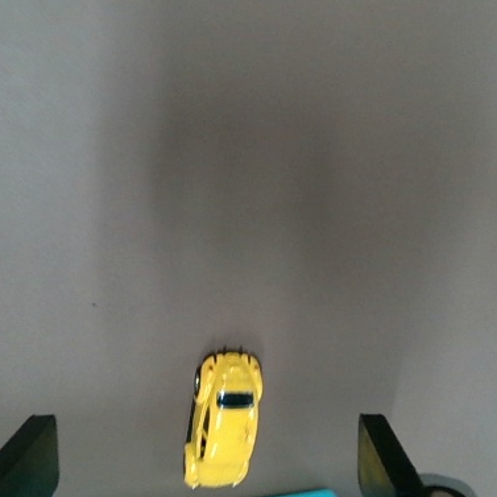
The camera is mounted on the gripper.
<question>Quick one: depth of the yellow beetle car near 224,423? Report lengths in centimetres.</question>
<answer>34.1 centimeters.</answer>
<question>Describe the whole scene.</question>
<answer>A yellow toy car sits on a plain grey surface with soft shadows across it. Dark gripper fingers show at the lower left and lower right, and the edge of something bright blue peeks in at the bottom.</answer>
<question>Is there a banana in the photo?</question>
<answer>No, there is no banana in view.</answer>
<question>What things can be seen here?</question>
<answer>A yellow toy car, the edge of a bright blue object and the dark gripper fingers are in view on a grey surface.</answer>
